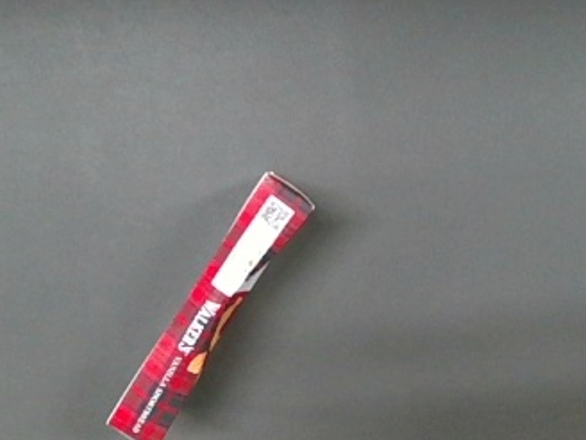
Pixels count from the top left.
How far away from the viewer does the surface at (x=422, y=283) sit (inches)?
22.1 in.
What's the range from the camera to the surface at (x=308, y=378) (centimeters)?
56.5 cm.
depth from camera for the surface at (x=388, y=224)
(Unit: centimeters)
55.9 cm.
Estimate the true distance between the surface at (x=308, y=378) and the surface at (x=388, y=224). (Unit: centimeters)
14.2 cm.
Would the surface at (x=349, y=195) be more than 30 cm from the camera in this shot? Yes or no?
Yes.
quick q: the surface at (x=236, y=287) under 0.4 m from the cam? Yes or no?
No.
